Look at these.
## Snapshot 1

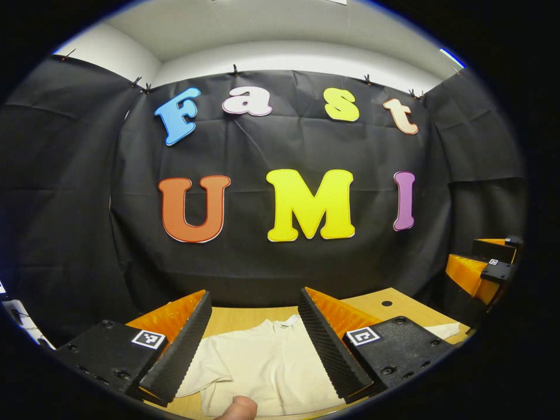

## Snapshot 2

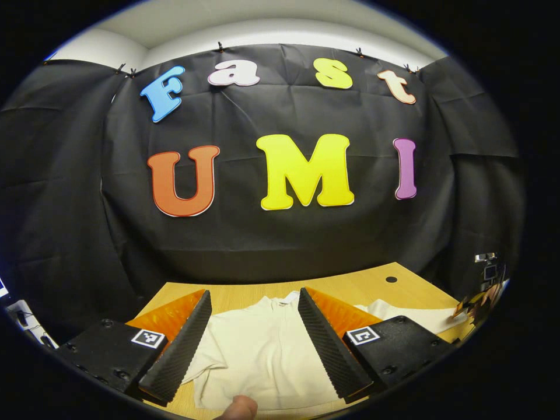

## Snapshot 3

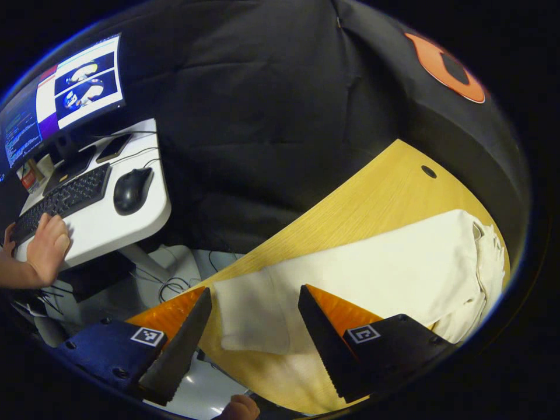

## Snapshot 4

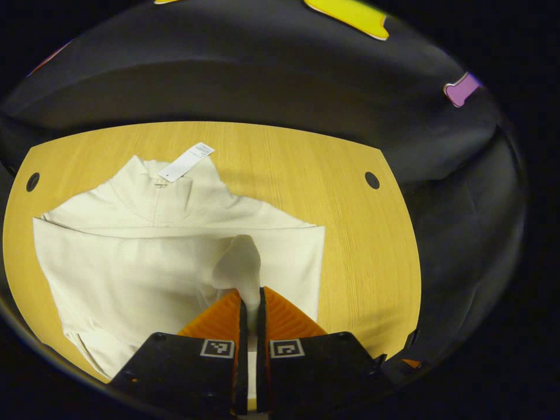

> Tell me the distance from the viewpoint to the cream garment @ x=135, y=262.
~19.2 cm
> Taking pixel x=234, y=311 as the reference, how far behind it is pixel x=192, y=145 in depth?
~21.1 cm
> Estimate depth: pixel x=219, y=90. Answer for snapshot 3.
~48.2 cm
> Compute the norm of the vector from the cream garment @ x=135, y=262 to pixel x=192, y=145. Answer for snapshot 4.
~26.0 cm
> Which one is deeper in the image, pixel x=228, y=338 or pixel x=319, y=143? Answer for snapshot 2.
pixel x=319, y=143
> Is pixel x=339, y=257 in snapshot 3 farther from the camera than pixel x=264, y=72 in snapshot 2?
no
